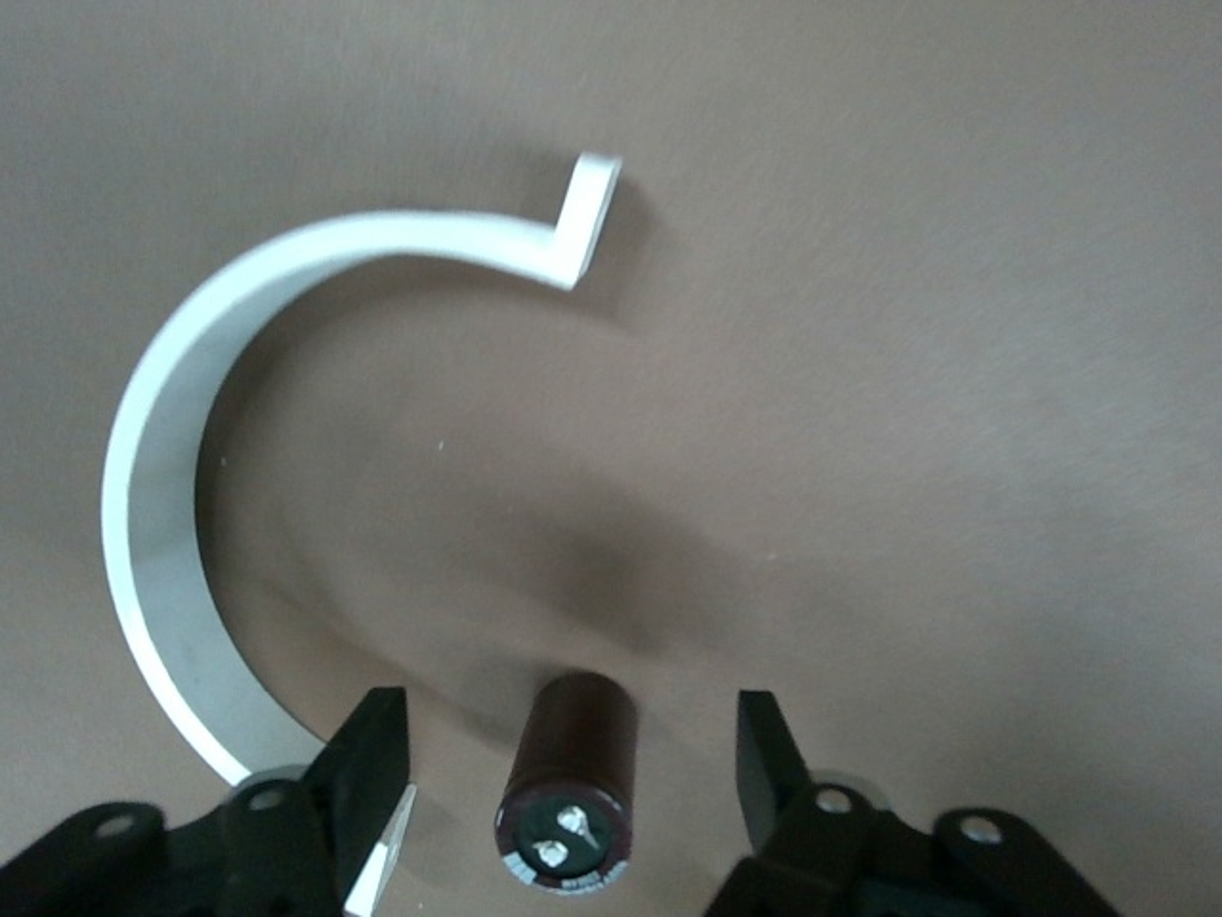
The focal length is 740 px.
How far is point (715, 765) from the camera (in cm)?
19.6
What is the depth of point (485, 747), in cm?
20.0
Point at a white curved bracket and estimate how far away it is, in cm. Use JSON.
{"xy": [163, 497], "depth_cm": 17.7}
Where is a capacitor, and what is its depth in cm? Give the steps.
Pixel: (568, 780)
Edges: (508, 779), (632, 784)
Apparent span = sqrt((632 - 508)^2 + (784 - 779)^2) = 124 px
Real span: about 2.7 cm
Depth = focal length * real span / apparent span = 740 * 2.7 / 124 = 16.1 cm
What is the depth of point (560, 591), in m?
0.188
